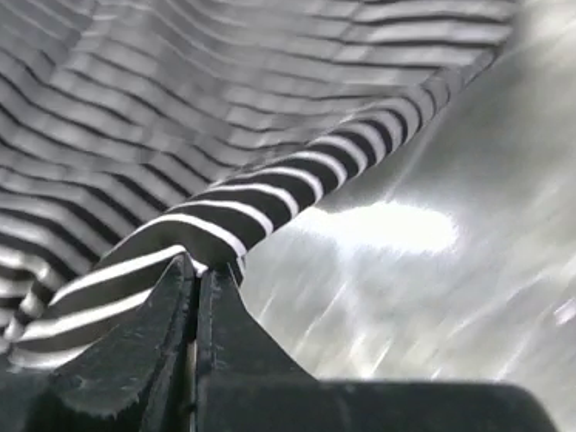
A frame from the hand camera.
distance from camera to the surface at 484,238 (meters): 0.257
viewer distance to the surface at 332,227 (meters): 0.285
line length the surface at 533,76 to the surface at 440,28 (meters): 0.040
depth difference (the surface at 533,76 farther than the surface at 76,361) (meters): 0.155
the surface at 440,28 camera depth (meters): 0.235
